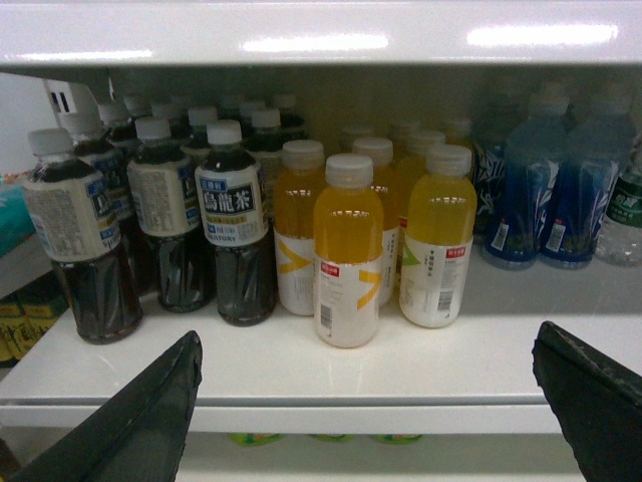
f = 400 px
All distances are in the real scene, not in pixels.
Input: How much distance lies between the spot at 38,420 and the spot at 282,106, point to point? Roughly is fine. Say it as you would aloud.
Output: four hundred ten millimetres
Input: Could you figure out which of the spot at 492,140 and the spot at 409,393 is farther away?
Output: the spot at 492,140
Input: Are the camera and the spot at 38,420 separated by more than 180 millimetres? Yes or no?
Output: yes
